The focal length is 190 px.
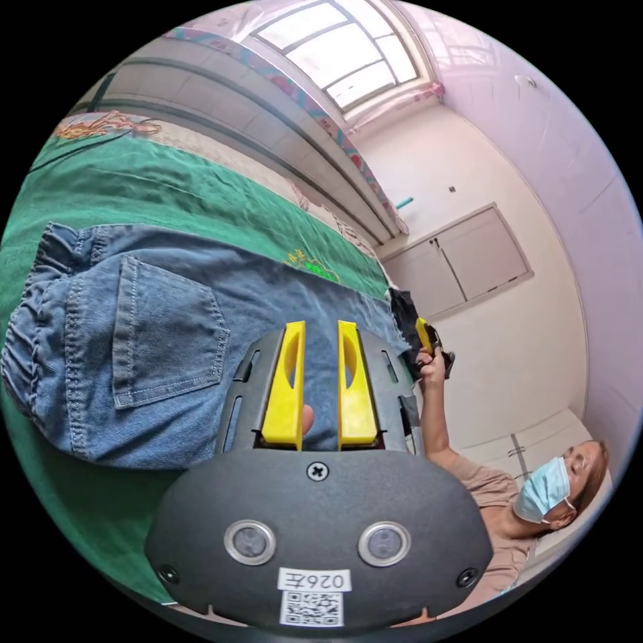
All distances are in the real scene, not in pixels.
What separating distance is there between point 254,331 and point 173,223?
269mm

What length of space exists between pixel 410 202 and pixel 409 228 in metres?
0.52

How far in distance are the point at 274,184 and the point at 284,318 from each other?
630 millimetres

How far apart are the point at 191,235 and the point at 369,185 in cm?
192.4

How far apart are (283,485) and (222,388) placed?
23.7 centimetres

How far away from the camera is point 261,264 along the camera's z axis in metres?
0.37

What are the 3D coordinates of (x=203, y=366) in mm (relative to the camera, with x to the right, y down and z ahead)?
(-168, 55, 228)

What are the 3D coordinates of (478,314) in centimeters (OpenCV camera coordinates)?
(242.9, -20.2, 236.3)

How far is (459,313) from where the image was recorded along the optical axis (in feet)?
8.34

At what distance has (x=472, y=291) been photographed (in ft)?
7.78

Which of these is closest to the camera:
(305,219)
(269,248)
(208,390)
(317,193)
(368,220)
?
(208,390)

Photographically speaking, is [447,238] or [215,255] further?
[447,238]

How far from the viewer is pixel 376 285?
1.11 m

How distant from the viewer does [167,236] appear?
0.23 meters

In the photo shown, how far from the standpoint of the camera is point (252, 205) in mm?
443

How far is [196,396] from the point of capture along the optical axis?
0.20 metres

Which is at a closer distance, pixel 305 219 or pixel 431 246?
pixel 305 219

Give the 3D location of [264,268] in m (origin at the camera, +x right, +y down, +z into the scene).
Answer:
(-0.123, -0.123, 0.374)

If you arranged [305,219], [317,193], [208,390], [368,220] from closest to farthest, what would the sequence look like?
[208,390]
[305,219]
[317,193]
[368,220]

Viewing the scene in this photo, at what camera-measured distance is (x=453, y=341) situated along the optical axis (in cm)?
261.9

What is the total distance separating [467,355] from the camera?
2.49 meters

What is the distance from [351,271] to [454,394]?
3030 mm

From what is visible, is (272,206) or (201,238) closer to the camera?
(201,238)
